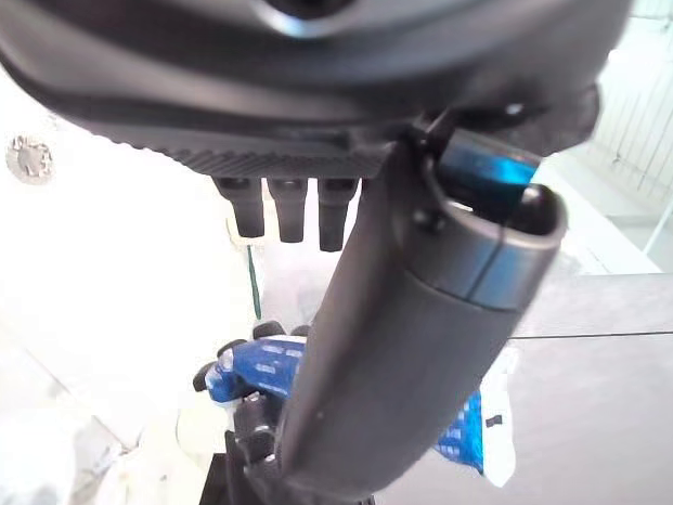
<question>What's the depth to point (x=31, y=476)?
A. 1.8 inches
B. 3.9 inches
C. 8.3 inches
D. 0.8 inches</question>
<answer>C. 8.3 inches</answer>
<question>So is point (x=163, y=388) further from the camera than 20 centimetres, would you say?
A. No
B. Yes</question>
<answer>B. Yes</answer>
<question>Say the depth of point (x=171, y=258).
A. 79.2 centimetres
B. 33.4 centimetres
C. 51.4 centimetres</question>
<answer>C. 51.4 centimetres</answer>
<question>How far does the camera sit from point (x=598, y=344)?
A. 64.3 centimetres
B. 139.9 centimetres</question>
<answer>A. 64.3 centimetres</answer>
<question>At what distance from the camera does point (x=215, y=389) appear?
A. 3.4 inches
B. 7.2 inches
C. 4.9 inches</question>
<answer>B. 7.2 inches</answer>
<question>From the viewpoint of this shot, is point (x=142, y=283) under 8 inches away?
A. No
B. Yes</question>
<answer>A. No</answer>
